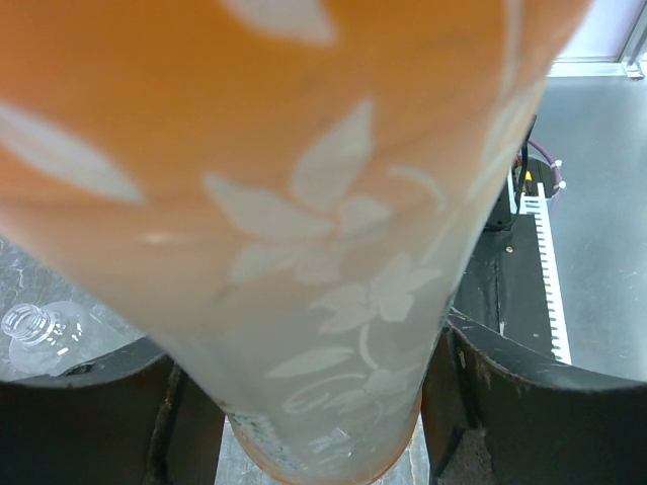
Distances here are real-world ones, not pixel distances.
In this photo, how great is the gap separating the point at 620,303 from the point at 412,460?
0.942ft

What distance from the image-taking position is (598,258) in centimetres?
46.5

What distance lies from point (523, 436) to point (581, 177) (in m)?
0.59

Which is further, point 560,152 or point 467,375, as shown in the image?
point 560,152

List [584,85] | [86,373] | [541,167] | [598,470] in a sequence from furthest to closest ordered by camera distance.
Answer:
[584,85], [541,167], [86,373], [598,470]

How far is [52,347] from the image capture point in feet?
1.10

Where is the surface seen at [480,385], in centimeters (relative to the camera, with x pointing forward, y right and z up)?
(7.9, 3.2, -2.9)

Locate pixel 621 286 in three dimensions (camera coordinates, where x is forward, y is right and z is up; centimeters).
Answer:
(44.0, 33.8, -5.0)

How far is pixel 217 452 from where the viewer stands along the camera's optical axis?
116 mm

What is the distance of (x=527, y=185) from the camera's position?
54.8 centimetres

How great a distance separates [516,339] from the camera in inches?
16.52

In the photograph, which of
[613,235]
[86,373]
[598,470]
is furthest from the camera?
[613,235]

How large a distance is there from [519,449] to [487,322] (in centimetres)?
40.8

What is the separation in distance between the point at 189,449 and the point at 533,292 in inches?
17.70

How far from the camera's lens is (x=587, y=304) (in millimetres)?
434

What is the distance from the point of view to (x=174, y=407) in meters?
0.08

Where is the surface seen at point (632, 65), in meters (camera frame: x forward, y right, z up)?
(0.664, 0.528, 0.303)

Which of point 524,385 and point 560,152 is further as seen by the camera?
point 560,152

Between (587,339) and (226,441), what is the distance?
1.292ft

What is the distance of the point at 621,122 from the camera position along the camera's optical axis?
595 millimetres

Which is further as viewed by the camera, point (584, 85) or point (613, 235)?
point (584, 85)

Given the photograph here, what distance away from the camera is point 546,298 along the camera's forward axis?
17.47 inches
